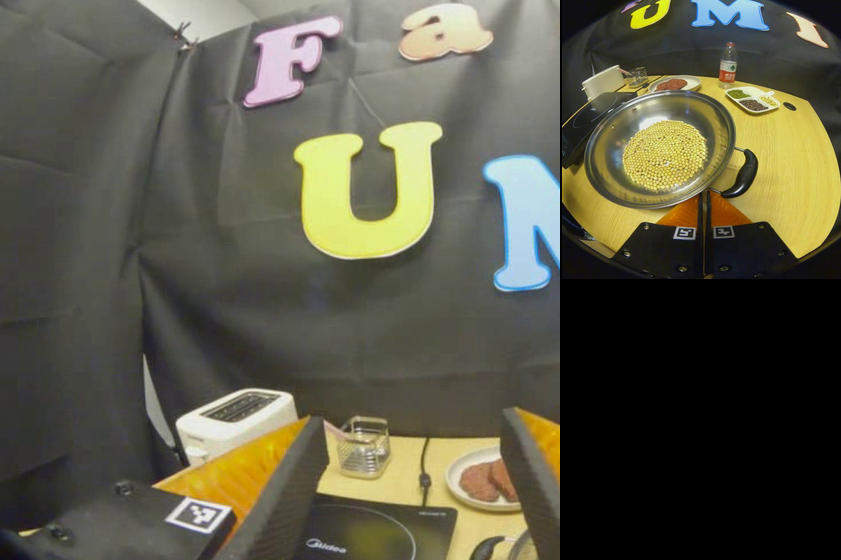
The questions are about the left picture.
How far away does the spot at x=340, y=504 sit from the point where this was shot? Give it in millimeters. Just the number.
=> 434
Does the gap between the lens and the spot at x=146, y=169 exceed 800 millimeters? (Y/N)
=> Y
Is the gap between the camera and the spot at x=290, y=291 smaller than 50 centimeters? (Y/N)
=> N
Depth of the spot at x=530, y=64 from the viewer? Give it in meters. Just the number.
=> 0.593
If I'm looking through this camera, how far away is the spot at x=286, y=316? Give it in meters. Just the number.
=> 0.860
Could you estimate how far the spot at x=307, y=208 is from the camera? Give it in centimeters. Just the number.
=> 83.8
